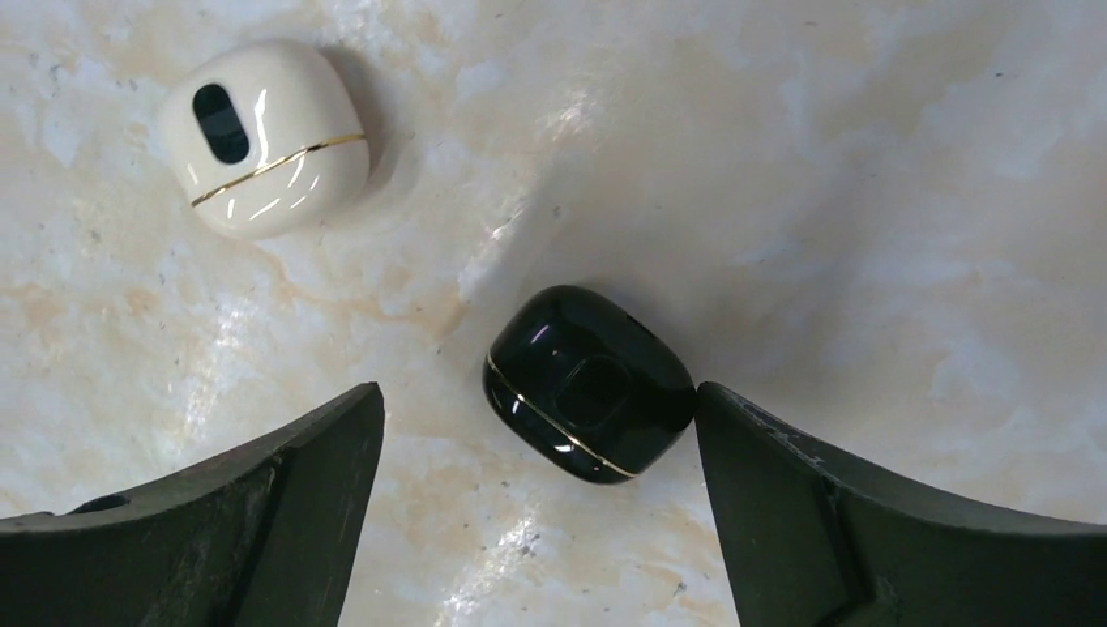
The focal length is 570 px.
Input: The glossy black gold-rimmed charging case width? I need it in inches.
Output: 2.0 in
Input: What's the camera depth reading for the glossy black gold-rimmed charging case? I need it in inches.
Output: 5.4 in
